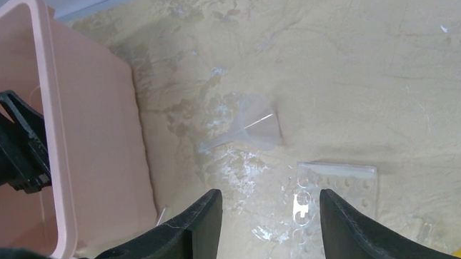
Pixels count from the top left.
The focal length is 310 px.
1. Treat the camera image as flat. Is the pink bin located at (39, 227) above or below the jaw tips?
below
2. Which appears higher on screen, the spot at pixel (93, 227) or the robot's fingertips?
the robot's fingertips
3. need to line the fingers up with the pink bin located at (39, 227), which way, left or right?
left
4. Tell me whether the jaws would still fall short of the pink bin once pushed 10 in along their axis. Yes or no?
no
